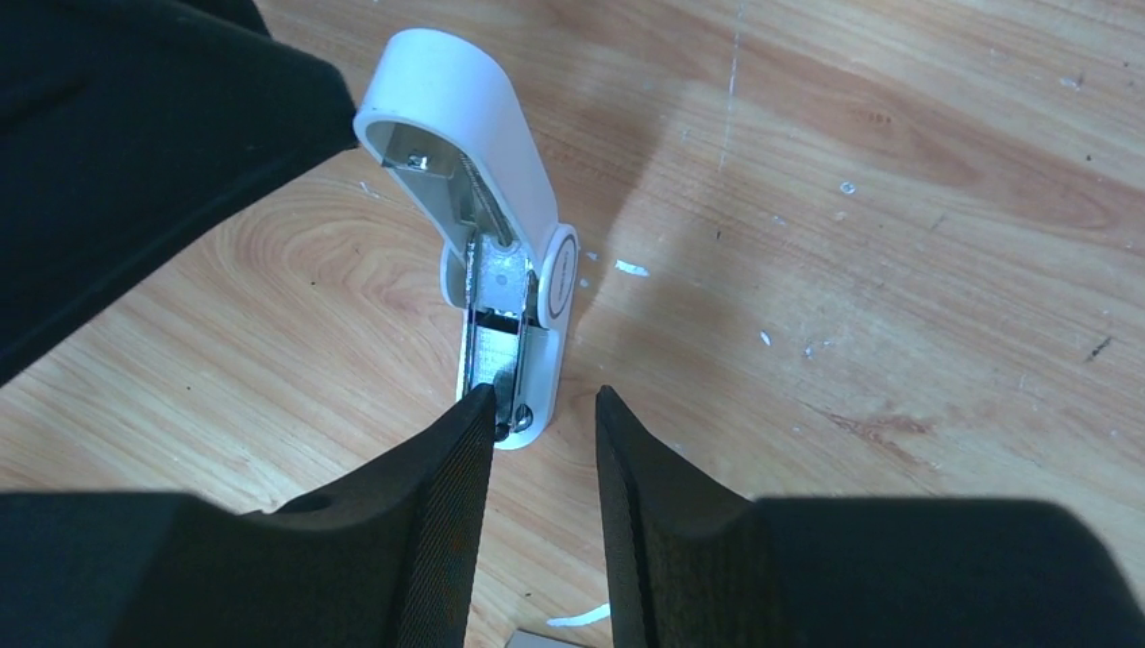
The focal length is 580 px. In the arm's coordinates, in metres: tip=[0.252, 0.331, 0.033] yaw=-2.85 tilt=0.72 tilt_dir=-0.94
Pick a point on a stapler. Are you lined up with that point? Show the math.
Stapler: pixel (439, 120)
Going straight down, the gripper lands at: (549, 391)
Gap right in the picture ≈ 0.004 m
Gap up in the picture ≈ 0.059 m
Picture right, in the arm's axes = (cos(yaw), sin(yaw)) = (cos(-2.85), sin(-2.85)) = (-0.958, -0.287)
Picture up, in the arm's axes = (-sin(yaw), cos(yaw)) = (0.287, -0.958)
Move = gap right × picture right + gap up × picture up = 0.004 × (-0.958, -0.287) + 0.059 × (0.287, -0.958) = (0.013, -0.058) m
Goal = tip + move = (0.252, 0.331) + (0.013, -0.058) = (0.265, 0.273) m
Length of the move = √(0.013² + (-0.058)²) = 0.059 m
Lined up (within 0.02 m)? 0.059 ≥ 0.02, so no
